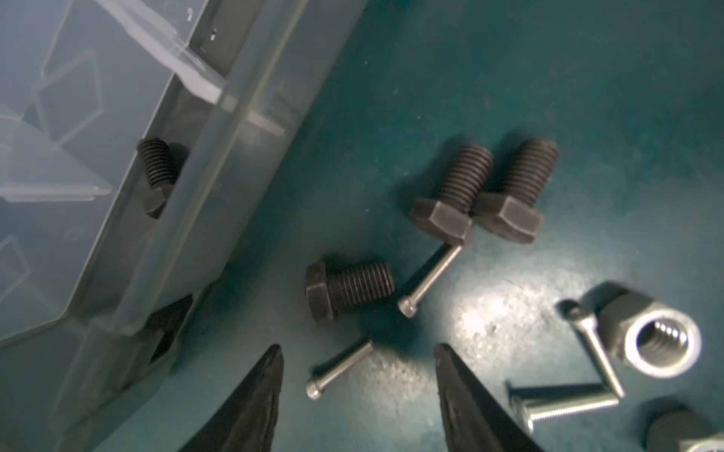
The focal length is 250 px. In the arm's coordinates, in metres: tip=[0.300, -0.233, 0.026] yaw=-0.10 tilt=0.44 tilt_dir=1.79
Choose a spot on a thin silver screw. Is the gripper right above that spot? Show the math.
Thin silver screw: at (338, 369)
Where the gripper would land: (362, 340)
Offset right in the picture ~ -0.011 m
Offset up in the picture ~ -0.013 m
Picture right, in the arm's axes = (cos(yaw), sin(yaw)) = (cos(-0.10), sin(-0.10)) = (0.995, -0.100)
Picture up, in the arm's axes = (-sin(yaw), cos(yaw)) = (0.100, 0.995)
Move = offset right * picture right + offset up * picture up = -0.011 * (0.995, -0.100) + (-0.013) * (0.100, 0.995) = (-0.012, -0.012) m
New position = tip + move = (0.300, -0.233) + (-0.012, -0.012) = (0.288, -0.245) m
Distance to move = sqrt((-0.012)**2 + (-0.012)**2) = 0.017 m
Lined up (within 0.02 m)? 0.017 < 0.02, so yes
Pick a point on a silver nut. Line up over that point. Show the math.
Silver nut: at (658, 344)
Where the gripper would land: (362, 340)
Offset right in the picture ~ 0.111 m
Offset up in the picture ~ 0.008 m
Picture right, in the arm's axes = (cos(yaw), sin(yaw)) = (cos(-0.10), sin(-0.10)) = (0.995, -0.100)
Picture up, in the arm's axes = (-sin(yaw), cos(yaw)) = (0.100, 0.995)
Move = offset right * picture right + offset up * picture up = 0.111 * (0.995, -0.100) + 0.008 * (0.100, 0.995) = (0.111, -0.003) m
New position = tip + move = (0.300, -0.233) + (0.111, -0.003) = (0.411, -0.236) m
Distance to move = sqrt(0.111**2 + (-0.003)**2) = 0.111 m
Lined up to begin with (within 0.02 m)? 0.111 >= 0.02, so no
